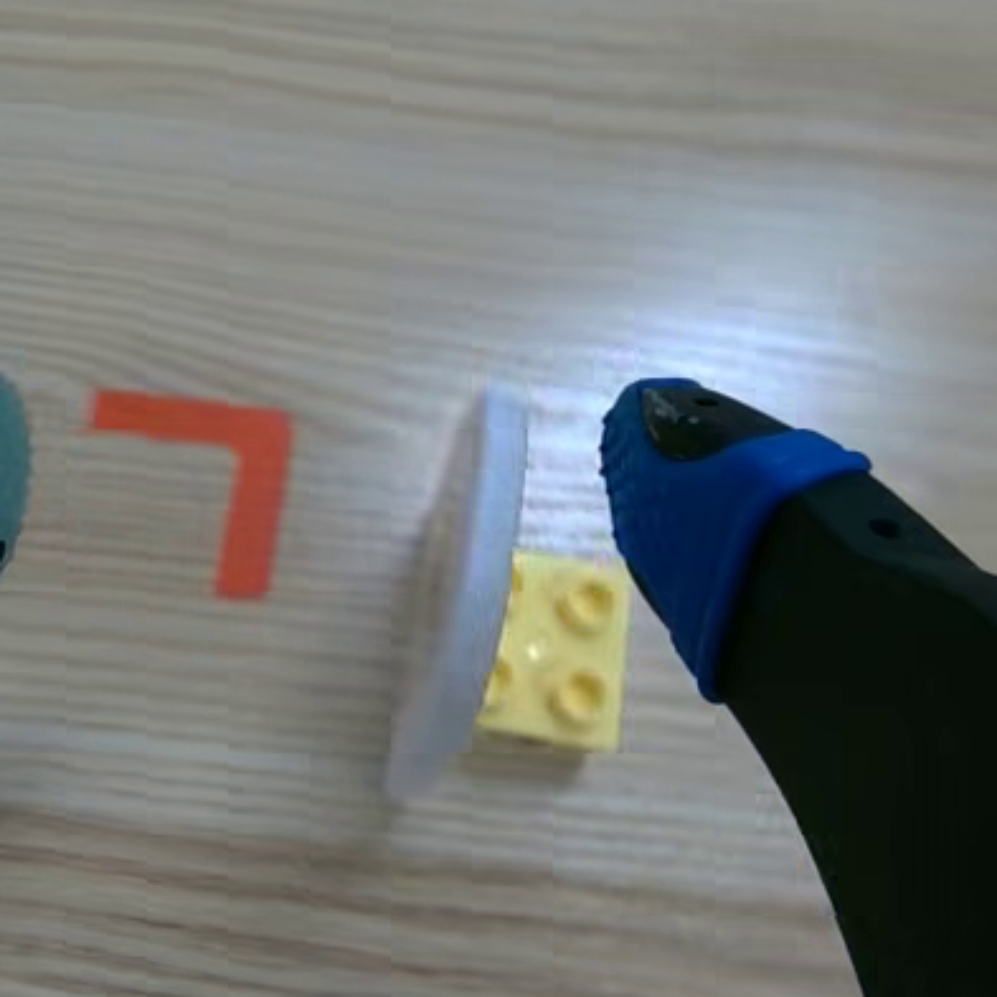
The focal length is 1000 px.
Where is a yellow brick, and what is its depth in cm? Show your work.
Pixel: (556, 655)
Edge pixels: (546, 742), (583, 558)
Size in the image = √((583 − 546)² + (742 − 558)²) = 188 px
Physical size ≈ 3.3 cm
Distance from the camera = focal length × physical size / size in the image = 1000 × 3.3 / 188 = 17.6 cm
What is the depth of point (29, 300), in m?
0.216
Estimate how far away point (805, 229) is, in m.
0.236
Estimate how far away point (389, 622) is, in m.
0.194
